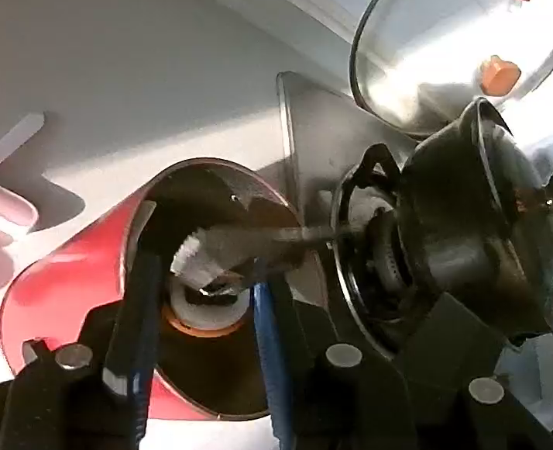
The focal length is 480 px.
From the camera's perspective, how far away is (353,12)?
525 mm

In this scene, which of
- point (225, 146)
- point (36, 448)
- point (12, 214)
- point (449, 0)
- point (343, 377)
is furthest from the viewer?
point (449, 0)

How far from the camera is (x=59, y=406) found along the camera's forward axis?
0.219 ft

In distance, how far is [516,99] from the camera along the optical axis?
694 mm

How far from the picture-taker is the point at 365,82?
0.589 m

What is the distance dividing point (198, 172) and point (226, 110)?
10.92 inches

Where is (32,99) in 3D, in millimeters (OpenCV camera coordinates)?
(-153, -76, 264)

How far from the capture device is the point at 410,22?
1.785 ft

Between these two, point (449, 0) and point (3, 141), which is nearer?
point (3, 141)

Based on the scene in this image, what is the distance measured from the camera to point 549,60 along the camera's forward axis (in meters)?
0.599

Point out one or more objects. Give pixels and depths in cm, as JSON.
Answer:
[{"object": "counter", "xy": [19, 15], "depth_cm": 27.1}]

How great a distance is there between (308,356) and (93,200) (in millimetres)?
231

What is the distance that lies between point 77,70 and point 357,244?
278 millimetres

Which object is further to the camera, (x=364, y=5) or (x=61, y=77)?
(x=364, y=5)

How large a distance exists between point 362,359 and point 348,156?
0.441m

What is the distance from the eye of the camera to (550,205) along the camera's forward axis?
1.263 ft

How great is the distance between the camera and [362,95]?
1.885 ft

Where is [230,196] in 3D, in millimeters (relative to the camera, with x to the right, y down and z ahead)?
(-14, -9, 145)
